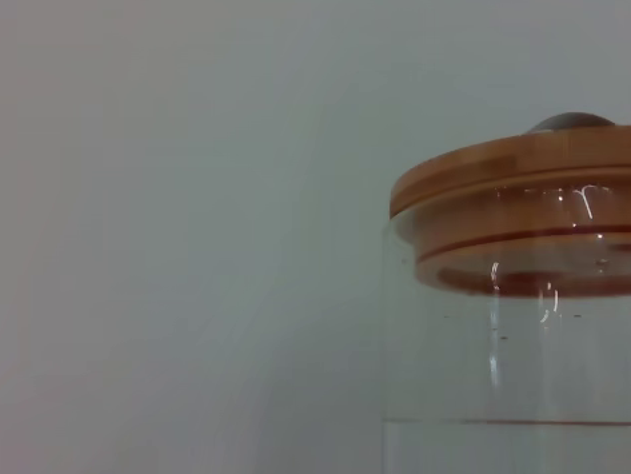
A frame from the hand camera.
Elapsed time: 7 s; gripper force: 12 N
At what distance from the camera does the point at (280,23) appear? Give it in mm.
447

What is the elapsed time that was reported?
7 s

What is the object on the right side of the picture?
It is a clear, transparent container with a brown wooden lid.

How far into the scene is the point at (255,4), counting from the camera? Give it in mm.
449

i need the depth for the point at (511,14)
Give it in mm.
458

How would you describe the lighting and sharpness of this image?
The image is dimly lit and somewhat soft, with little fine detail.

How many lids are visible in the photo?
One lid.

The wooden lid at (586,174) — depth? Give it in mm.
248

